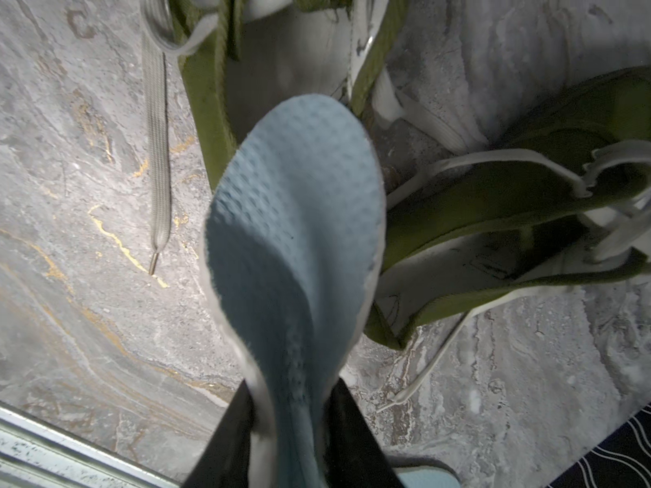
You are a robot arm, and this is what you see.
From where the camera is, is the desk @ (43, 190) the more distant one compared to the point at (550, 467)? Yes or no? no
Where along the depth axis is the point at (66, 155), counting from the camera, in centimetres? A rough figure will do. 15cm
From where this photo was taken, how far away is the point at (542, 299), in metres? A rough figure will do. 0.29m
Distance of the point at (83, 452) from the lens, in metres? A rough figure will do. 0.21m
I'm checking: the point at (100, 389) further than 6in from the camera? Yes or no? yes
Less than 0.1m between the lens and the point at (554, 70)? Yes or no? no
